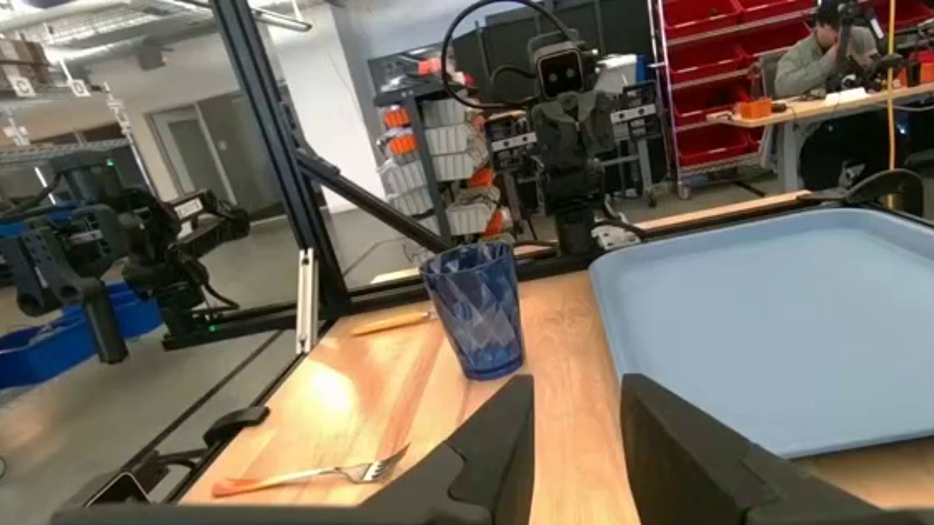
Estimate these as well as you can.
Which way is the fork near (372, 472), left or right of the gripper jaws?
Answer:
left
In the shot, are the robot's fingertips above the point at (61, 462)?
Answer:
yep
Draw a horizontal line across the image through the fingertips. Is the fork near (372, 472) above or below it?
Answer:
below
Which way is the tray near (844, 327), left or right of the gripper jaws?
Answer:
right
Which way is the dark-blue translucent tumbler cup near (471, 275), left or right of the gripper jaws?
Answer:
left
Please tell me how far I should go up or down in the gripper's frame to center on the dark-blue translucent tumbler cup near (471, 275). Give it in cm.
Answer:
down 8.4cm
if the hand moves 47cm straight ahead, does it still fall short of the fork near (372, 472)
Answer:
nope
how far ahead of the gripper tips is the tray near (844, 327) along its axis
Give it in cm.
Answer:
approx. 31.9cm
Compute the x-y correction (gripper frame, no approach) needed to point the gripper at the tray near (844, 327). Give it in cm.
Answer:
right 26.0cm and down 12.3cm
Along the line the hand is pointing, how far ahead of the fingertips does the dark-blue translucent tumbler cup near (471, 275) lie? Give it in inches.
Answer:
approx. 13.3in
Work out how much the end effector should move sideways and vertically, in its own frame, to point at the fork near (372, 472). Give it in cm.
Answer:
left 12.4cm and down 20.3cm
